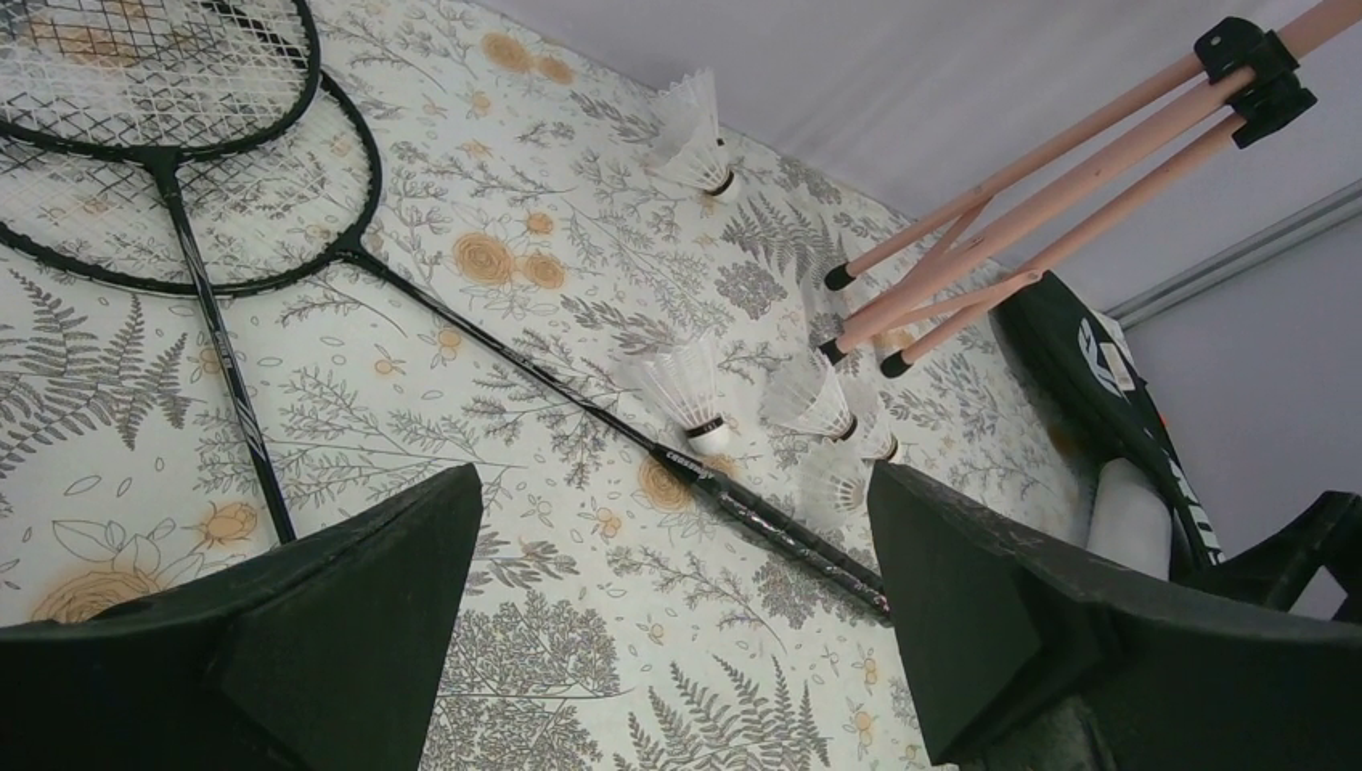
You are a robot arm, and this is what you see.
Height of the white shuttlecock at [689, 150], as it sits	0.054 meters
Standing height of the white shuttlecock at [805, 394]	0.051 meters
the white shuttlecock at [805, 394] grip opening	0.057 meters
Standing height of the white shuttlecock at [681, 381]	0.056 meters
